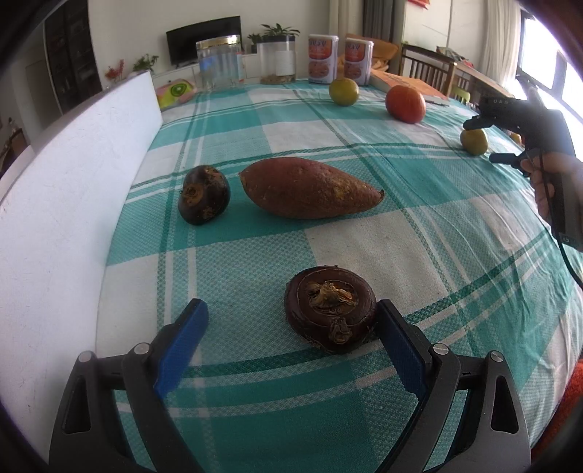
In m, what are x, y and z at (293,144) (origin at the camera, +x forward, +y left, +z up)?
(0.218, -0.004, 0.099)

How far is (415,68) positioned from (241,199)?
7.999 feet

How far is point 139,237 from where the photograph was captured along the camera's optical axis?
5.74 inches

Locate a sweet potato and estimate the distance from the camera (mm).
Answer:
(310, 187), 130 mm

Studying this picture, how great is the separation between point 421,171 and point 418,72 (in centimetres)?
228.1

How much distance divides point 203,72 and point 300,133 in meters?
0.304

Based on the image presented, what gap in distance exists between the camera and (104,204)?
0.449ft

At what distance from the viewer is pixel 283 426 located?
3.06 inches

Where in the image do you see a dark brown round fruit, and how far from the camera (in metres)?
(329, 309), 0.095 metres

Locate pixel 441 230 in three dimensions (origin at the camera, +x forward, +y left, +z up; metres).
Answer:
(0.147, -0.120, 0.008)

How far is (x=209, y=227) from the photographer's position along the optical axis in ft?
0.491

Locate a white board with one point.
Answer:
(73,181)

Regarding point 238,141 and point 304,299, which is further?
point 238,141

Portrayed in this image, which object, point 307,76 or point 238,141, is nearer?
point 238,141

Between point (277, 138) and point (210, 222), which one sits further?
point (277, 138)

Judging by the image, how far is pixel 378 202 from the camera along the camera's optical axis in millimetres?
147

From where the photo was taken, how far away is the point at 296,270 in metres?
0.129

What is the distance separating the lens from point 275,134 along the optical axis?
23.3 centimetres

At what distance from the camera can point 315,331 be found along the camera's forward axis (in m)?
0.092

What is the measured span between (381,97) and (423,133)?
0.167m

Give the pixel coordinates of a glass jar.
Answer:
(218,61)
